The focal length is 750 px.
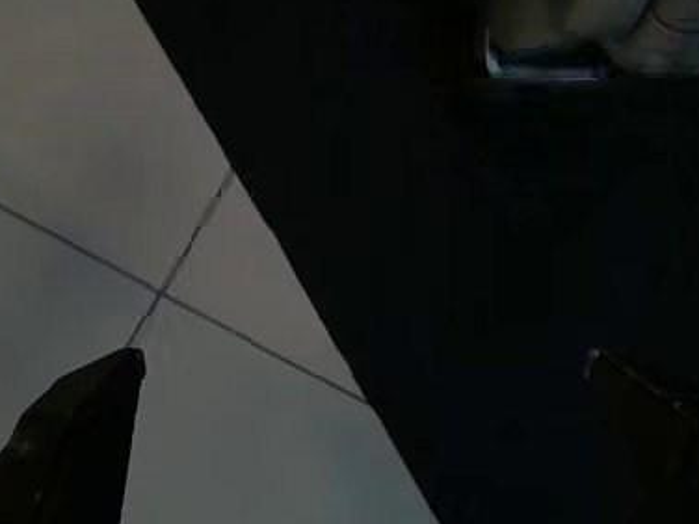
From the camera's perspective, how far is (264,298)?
65.3 centimetres

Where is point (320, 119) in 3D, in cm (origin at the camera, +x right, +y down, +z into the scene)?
(-2.3, -11.1, 58.7)

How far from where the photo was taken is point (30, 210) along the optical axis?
23.79 inches

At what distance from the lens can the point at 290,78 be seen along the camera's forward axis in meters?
0.572

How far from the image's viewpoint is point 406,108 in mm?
590

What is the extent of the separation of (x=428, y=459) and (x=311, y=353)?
0.175 meters

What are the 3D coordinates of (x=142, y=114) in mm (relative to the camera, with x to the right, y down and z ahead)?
(-162, -115, 578)

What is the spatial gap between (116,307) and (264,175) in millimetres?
182

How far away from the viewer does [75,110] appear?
0.575m

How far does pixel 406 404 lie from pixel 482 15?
35.6cm

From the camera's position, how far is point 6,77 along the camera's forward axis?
56.0 cm

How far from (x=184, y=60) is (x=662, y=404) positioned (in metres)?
0.524

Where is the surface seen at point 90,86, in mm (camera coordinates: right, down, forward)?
(-200, -135, 567)

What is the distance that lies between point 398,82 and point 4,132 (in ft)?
1.026

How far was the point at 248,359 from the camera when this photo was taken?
678 millimetres

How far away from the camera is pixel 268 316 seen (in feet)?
2.172

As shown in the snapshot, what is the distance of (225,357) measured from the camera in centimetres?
67.5

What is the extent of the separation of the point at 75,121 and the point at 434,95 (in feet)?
0.926
